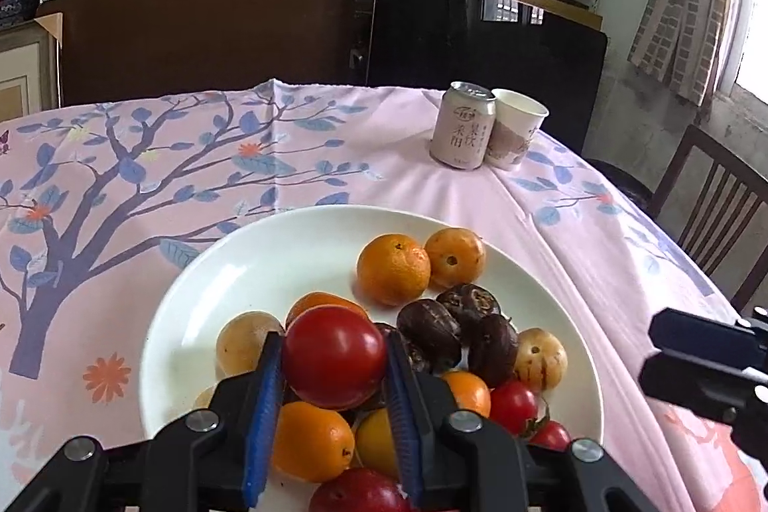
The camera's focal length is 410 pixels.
Q1. Would the paper cup sit on the left once the photo is rotated through 180 degrees?
A1. yes

Q2. Which way does the red tomato at <331, 351> slide in the picture if it's pulled toward the paper cup, right or left?
A2. right

Q3. In a depth map from this camera where larger values mean farther, would the paper cup have a smaller value than the red tomato at <331, 351>?
A3. no

